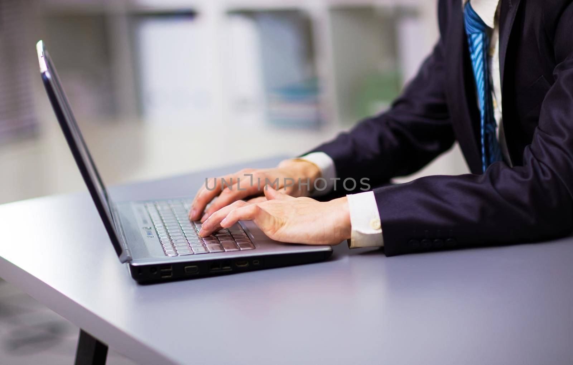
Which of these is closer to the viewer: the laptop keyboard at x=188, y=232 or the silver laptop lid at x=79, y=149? the silver laptop lid
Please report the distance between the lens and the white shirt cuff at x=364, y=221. 98.4 cm
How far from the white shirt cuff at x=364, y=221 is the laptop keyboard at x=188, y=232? 20.8 cm
